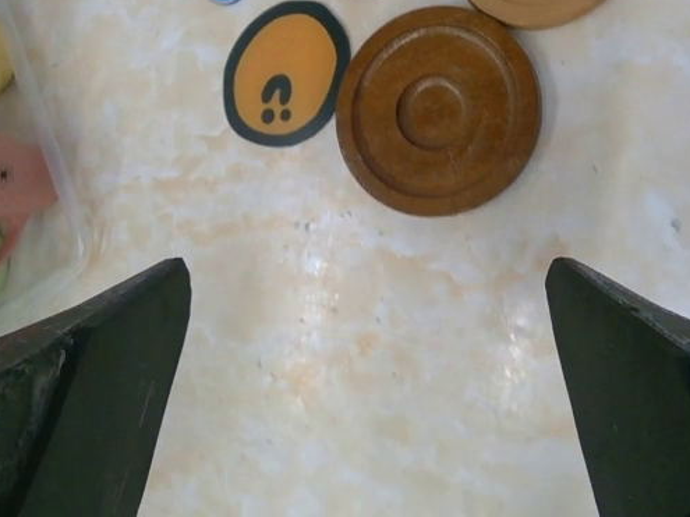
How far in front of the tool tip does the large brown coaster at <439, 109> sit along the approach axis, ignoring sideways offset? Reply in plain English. I'd say 0.154 m.
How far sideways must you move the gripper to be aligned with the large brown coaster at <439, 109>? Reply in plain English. 0.034 m right or so.
